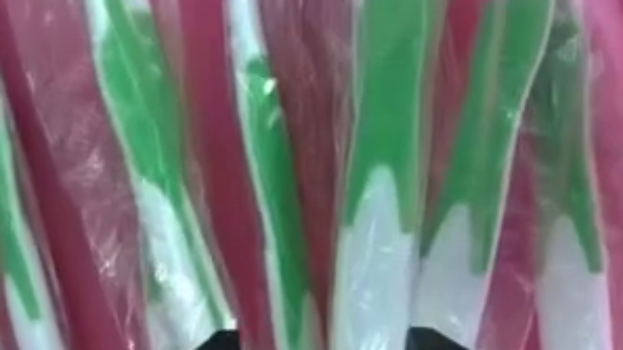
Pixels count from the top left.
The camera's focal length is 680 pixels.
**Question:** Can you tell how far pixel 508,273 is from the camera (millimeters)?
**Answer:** 133 mm

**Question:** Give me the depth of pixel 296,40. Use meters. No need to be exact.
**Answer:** 0.14 m

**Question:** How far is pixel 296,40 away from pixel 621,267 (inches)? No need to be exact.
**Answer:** 3 in

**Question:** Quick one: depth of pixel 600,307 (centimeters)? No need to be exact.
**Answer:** 13 cm

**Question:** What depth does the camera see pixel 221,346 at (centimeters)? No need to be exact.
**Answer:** 10 cm

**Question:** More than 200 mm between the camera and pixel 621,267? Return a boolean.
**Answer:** False

